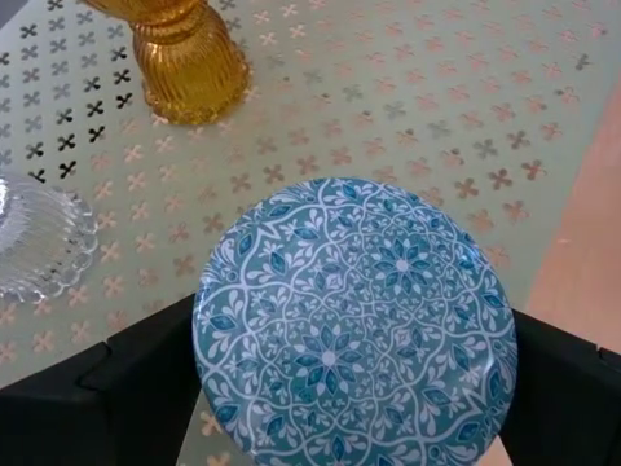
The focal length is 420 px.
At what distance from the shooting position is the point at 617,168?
0.946 feet

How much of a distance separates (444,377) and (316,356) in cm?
2.3

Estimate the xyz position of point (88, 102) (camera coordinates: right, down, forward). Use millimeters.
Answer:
(-83, -48, 152)

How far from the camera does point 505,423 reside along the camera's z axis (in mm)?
87

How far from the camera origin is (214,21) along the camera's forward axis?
0.427 feet

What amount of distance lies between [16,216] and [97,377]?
6.8 centimetres

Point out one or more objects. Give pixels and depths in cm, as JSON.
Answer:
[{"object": "amber holder", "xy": [183, 58], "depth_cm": 12.9}, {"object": "blue holder", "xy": [356, 322], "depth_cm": 7.6}]

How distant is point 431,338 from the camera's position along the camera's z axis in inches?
3.00

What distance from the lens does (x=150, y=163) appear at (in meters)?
0.142

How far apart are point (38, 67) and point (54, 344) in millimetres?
108

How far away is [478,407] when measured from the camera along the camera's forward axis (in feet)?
0.240

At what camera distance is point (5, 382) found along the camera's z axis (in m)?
0.118

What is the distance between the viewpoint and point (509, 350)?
0.077m

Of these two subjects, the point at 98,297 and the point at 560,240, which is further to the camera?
the point at 560,240

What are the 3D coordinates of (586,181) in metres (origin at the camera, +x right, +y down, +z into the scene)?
(0.185, -0.034, 0.286)

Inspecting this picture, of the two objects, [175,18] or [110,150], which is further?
[110,150]

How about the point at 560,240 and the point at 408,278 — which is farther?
the point at 560,240

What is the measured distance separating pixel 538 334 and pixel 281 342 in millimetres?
49
